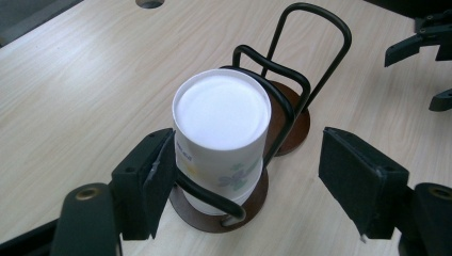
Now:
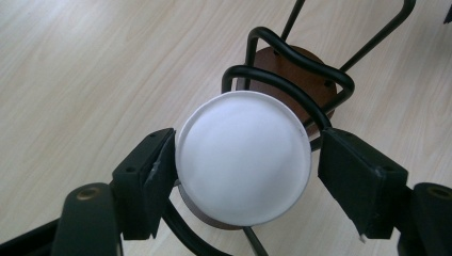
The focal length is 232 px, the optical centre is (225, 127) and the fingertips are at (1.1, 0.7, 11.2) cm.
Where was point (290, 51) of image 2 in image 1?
[265, 60]
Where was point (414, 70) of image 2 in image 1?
[373, 105]
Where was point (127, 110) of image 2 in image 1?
[128, 124]
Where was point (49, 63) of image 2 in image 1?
[67, 84]
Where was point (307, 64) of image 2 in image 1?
[277, 68]
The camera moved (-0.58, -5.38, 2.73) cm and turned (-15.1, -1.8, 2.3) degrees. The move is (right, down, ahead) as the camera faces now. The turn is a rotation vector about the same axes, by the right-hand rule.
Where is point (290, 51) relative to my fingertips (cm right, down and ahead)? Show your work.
Match in image 1: (265, 60)
Lens distortion: small
Corrected for the turn = (265, 60) rotated by (15.1, 1.8, -2.3) degrees = (274, -16)
Disparity in y = -16 - 51 = -67 px
Pixels from centre = -16 - 127 = -143 px
Depth = (focal length * move down - pixels from centre * move ahead) / disparity = (232 * (-5.38) - (-143) * 2.73) / (-67) = (-1248.16 - (-390.39)) / (-67) = -857.77 / (-67) = 12.8 cm
Right of the camera = (x - centre x) * depth / focal length = (290 - 225) * 12.8 / 232 = 3.6 cm
Down from the camera = (y - centre y) * depth / focal length = (51 - 127) * 12.8 / 232 = -4.2 cm
Offset = (right, down, depth) - fingertips = (3.6, -4.2, 12.8) - (1.1, 0.7, 11.2) = (2.5, -4.9, 1.6) cm
Between the fingers? no
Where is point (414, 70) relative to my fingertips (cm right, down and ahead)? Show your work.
Match in image 1: (373, 105)
Lens distortion: small
Corrected for the turn = (373, 105) rotated by (15.1, 1.8, -2.3) degrees = (392, 32)
Disparity in y = 32 - 70 = -38 px
Pixels from centre = 32 - 127 = -95 px
Depth = (focal length * move down - pixels from centre * move ahead) / disparity = (232 * (-5.38) - (-95) * 2.73) / (-38) = (-1248.16 - (-259.35)) / (-38) = -988.81 / (-38) = 26.0 cm
Right of the camera ≈ 21.5 cm
Down from the camera ≈ -6.5 cm
Offset = (right, down, depth) - fingertips = (21.5, -6.5, 26.0) - (1.1, 0.7, 11.2) = (20.4, -7.2, 14.8) cm
Between the fingers? no
